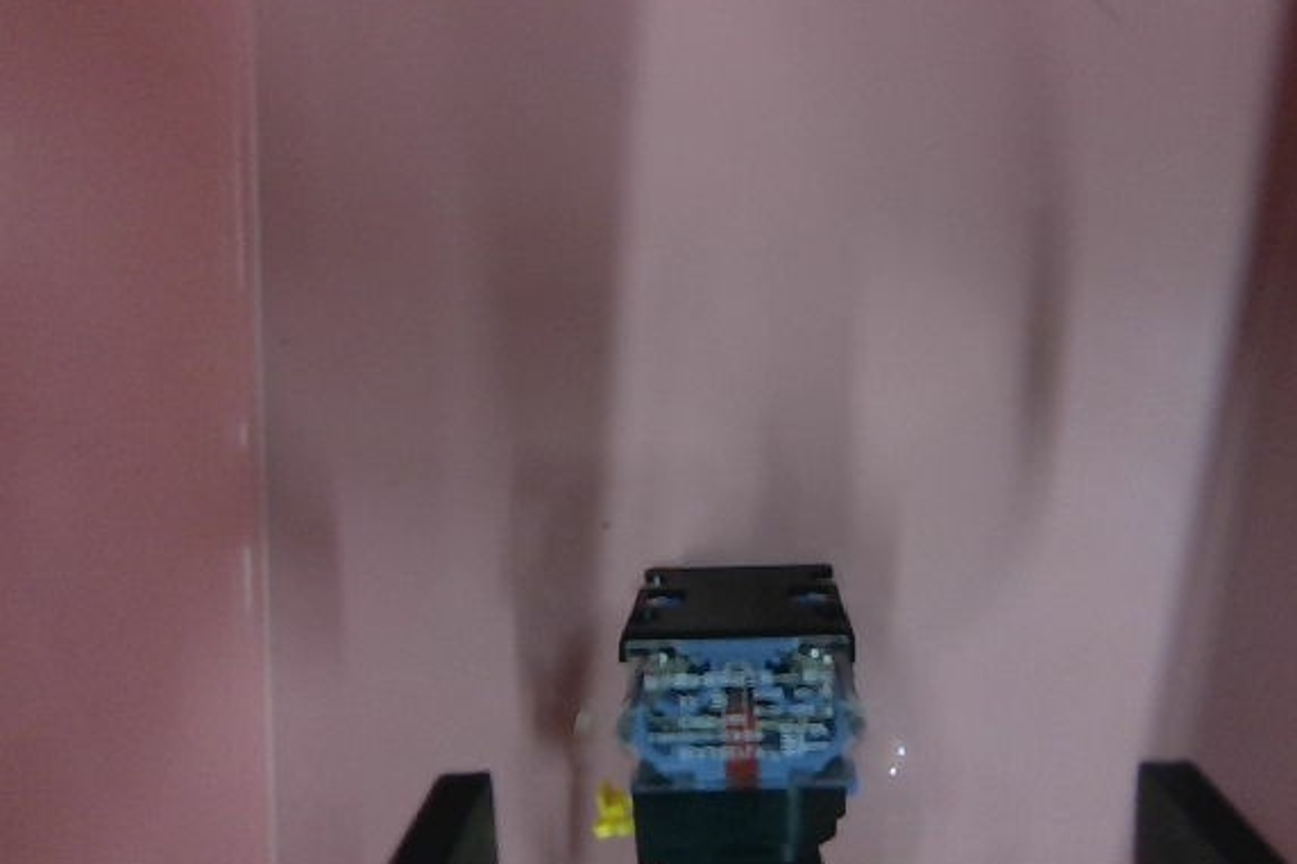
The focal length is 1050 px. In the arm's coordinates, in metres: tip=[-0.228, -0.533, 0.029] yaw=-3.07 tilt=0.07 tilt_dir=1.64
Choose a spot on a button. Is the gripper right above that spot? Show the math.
Button: at (742, 715)
Going straight down, the gripper lands at: (808, 790)
Gap right in the picture ≈ -0.010 m
Gap up in the picture ≈ 0.015 m
Picture right, in the arm's axes = (cos(yaw), sin(yaw)) = (cos(-3.07), sin(-3.07)) = (-0.997, -0.072)
Picture up, in the arm's axes = (-sin(yaw), cos(yaw)) = (0.072, -0.997)
Move = gap right × picture right + gap up × picture up = -0.010 × (-0.997, -0.072) + 0.015 × (0.072, -0.997) = (0.011, -0.014) m
New position = tip + move = (-0.228, -0.533) + (0.011, -0.014) = (-0.217, -0.547) m
Distance to move = √(0.011² + (-0.014)²) = 0.018 m
Lined up (within 0.02 m)? 0.018 < 0.02, so yes
